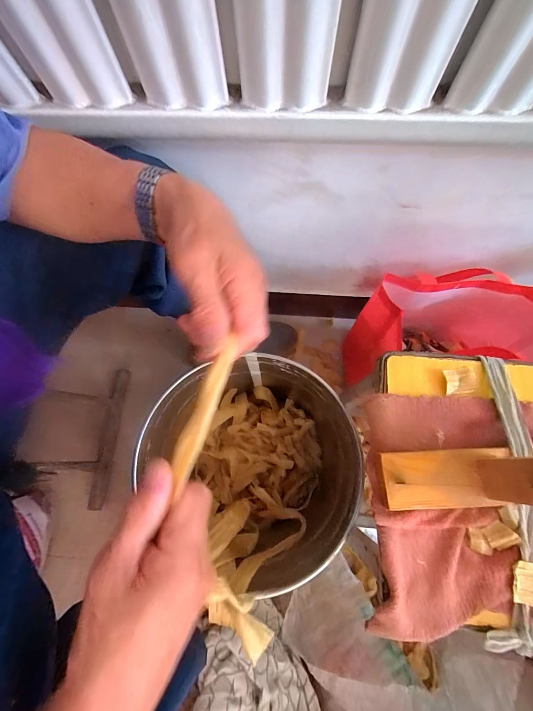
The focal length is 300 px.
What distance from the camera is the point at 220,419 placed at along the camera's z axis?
1.910 feet

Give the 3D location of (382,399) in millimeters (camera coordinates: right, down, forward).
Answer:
(115, 44, 296)

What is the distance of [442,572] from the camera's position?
0.25 metres

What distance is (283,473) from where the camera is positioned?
0.59m

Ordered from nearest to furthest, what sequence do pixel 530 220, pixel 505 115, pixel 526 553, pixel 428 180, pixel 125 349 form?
pixel 526 553 < pixel 505 115 < pixel 428 180 < pixel 530 220 < pixel 125 349

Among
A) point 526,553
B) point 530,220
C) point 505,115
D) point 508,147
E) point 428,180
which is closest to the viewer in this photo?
point 526,553

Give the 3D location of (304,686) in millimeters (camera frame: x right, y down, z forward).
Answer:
(63, 544, 489)

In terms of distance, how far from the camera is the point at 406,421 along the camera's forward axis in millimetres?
289

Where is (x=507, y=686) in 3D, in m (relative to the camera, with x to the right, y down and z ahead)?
(0.386, 0.530, 0.476)

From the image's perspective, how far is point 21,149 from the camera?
252 mm

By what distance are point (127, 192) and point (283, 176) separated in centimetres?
23.9

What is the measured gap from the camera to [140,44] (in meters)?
0.25

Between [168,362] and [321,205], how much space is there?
21.52 inches

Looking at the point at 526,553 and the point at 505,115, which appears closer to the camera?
the point at 526,553

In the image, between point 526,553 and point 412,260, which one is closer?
point 526,553

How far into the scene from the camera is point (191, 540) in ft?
0.58

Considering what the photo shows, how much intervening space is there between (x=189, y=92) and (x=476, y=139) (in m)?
0.30

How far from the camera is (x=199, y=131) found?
31.3 centimetres

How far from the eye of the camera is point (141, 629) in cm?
15.2

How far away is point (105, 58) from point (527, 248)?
0.66 m

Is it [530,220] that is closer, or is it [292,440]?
[530,220]

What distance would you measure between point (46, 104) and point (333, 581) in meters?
0.79

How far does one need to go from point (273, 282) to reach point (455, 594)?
557 millimetres
